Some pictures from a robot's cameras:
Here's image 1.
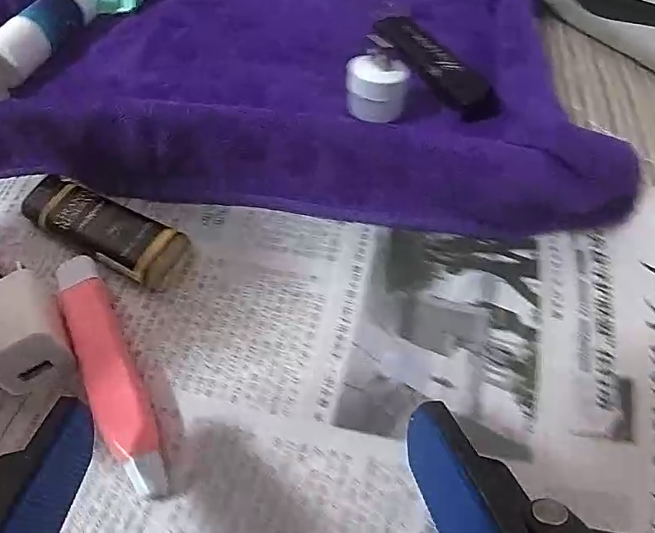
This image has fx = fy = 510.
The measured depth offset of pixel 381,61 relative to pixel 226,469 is 2 inches.
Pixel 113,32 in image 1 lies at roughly 11 inches from the camera.
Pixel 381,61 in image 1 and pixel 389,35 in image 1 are 2 inches apart.
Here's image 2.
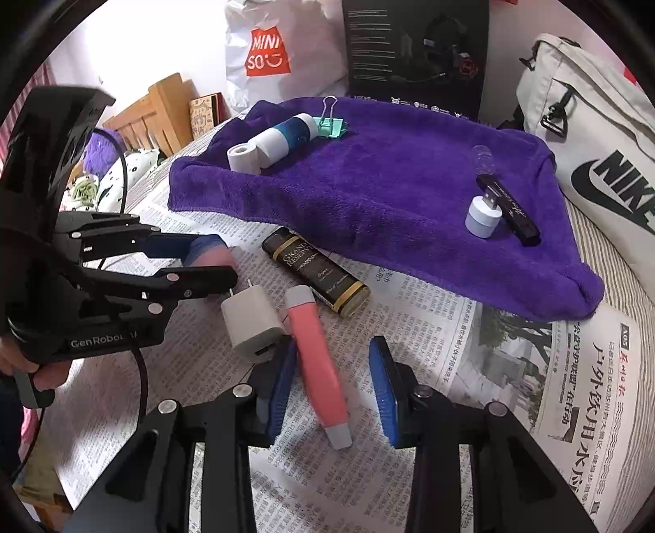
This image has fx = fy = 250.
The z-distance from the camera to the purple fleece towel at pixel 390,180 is 8 inches.
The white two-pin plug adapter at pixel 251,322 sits 5 inches from the camera.
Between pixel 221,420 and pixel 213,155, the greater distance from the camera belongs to pixel 213,155.
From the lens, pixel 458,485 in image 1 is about 3 inches away.
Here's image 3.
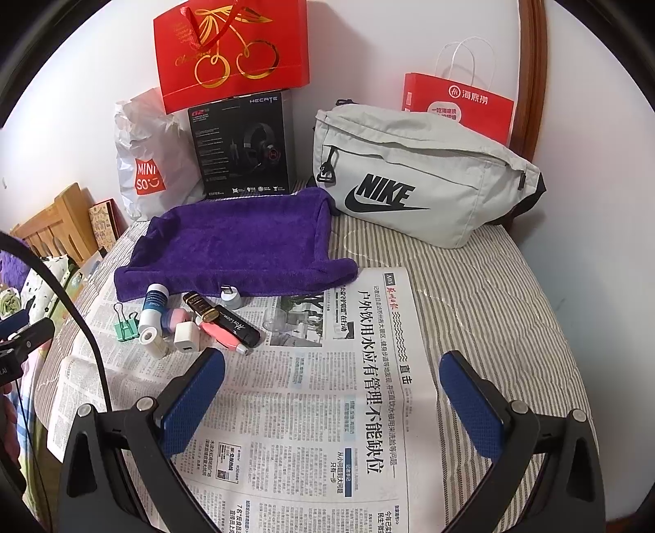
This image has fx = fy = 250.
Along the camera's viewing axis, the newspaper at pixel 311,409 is 8 inches out.
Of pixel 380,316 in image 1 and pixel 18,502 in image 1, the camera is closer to pixel 18,502 in image 1.
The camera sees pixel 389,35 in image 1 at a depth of 9 inches.
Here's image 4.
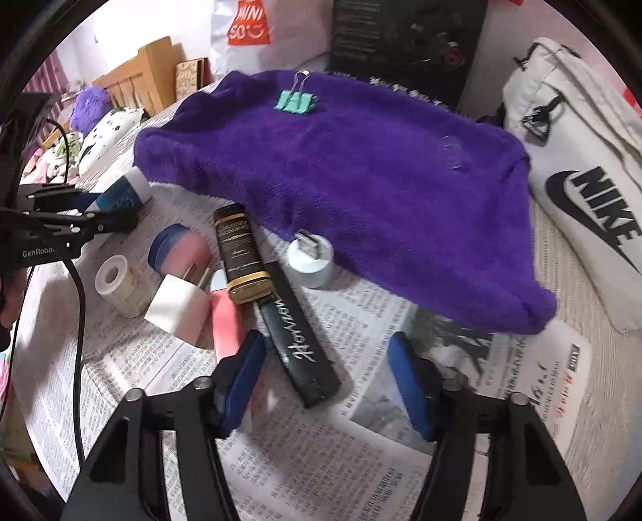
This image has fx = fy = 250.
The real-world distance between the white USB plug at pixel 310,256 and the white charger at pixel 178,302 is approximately 3 inches.
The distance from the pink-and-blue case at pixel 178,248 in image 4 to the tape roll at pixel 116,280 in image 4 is 2 inches.
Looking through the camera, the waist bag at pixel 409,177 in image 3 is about 14 inches away.
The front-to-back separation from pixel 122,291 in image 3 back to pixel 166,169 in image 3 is 4 inches.
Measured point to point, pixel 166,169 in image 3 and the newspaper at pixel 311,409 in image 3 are 20 inches apart.
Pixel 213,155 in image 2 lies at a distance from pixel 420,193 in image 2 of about 8 inches.
